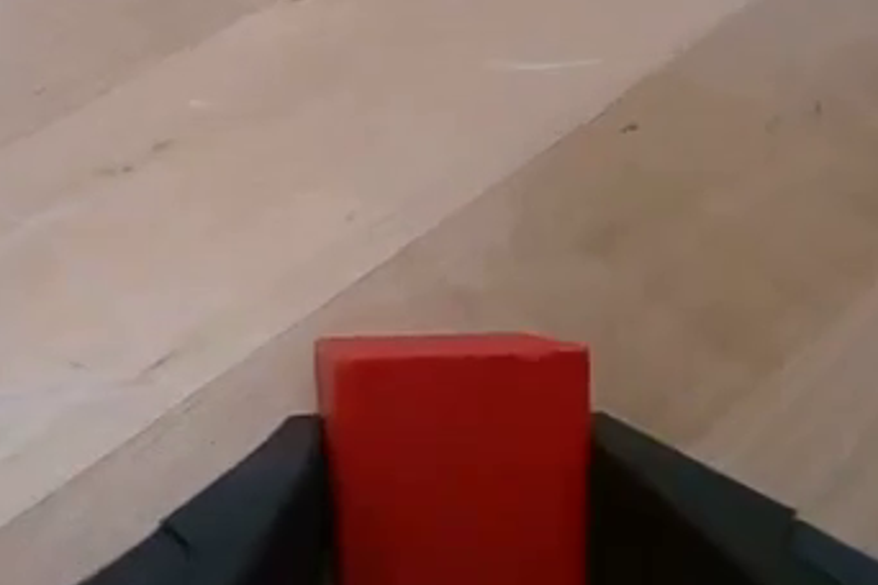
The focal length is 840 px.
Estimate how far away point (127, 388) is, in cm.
10.8
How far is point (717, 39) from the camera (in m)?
0.137
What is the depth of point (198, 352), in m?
0.110
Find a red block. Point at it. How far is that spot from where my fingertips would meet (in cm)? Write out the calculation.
Where the fingertips would meet: at (438, 464), depth ≈ 11.0 cm
Red block: at (455, 542), depth ≈ 9.0 cm
Ahead = object depth − fingertip depth = 9.0 − 11.0 = -2.0 cm
Right of the fingertips ≈ 0.0 cm
Down from the fingertips ≈ 0.5 cm
Straight-line distance = √(ahead² + right² + down²) = √((-2.0)² + 0.0² + 0.5²) = 2.1 cm
